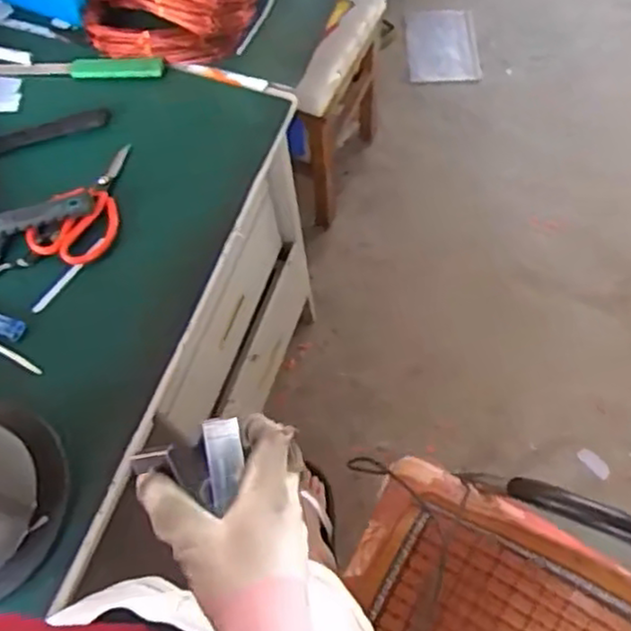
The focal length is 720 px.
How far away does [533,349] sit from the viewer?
5.097 feet

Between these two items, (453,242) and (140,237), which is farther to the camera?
(453,242)

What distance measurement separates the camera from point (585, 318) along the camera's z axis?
1538 mm

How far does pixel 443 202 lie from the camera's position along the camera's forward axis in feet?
5.327

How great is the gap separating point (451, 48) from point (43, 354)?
4.496ft

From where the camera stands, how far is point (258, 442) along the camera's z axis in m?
0.437

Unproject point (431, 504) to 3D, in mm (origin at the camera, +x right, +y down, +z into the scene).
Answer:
(134, 216, 832)

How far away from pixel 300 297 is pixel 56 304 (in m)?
0.501

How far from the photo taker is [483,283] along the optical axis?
1586 millimetres

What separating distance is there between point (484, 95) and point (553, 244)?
421 millimetres

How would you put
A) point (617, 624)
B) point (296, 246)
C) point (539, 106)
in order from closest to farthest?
point (617, 624)
point (296, 246)
point (539, 106)

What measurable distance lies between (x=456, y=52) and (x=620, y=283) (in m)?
0.701

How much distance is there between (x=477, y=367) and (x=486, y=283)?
18.9 cm

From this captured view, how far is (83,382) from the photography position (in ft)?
2.451

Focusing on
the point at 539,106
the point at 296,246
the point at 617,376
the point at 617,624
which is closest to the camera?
the point at 617,624

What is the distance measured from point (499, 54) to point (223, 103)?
1.232 m

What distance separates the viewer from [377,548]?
865mm

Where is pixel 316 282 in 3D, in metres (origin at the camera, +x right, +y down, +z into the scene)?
(0.003, -0.072, 1.533)

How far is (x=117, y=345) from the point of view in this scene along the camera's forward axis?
757 mm

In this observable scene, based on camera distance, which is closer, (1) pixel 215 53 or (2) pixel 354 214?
(1) pixel 215 53

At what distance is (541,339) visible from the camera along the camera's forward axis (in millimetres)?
1553

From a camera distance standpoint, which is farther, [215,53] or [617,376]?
[617,376]

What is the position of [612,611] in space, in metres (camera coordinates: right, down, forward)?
(0.331, 0.329, 0.802)
